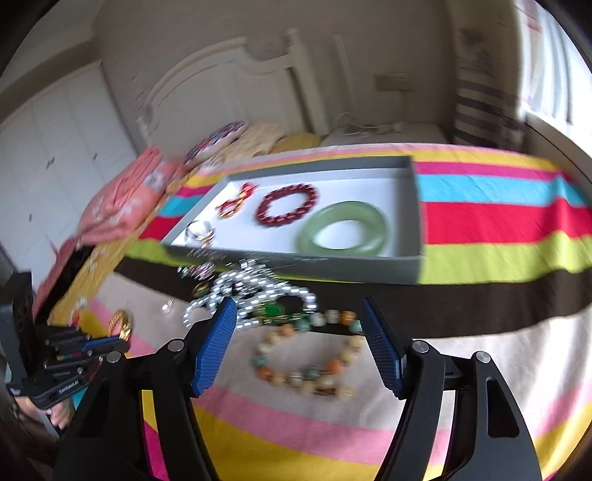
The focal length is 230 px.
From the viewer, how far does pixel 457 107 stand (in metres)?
0.52

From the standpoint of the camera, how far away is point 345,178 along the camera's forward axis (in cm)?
28.4

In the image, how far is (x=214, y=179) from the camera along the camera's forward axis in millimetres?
463

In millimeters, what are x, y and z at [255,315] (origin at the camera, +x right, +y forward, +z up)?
(-32, 169, -54)

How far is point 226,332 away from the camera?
97mm

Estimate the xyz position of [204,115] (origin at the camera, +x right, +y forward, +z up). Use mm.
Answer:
(-570, 1156, 798)

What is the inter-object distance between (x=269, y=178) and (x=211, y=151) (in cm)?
73.6

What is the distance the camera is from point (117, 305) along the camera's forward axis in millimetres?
242

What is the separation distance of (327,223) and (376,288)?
85 millimetres

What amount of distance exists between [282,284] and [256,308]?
0.03 meters

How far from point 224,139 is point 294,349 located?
3.290 feet

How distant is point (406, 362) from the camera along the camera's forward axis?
0.215 feet

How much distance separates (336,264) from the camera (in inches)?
6.33

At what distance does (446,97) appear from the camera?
2.195 ft

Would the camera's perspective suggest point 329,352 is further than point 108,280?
No

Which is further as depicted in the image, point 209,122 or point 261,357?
point 209,122

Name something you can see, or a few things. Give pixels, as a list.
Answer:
- mixed-stone bead bracelet (307, 355)

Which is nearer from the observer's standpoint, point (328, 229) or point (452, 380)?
point (452, 380)
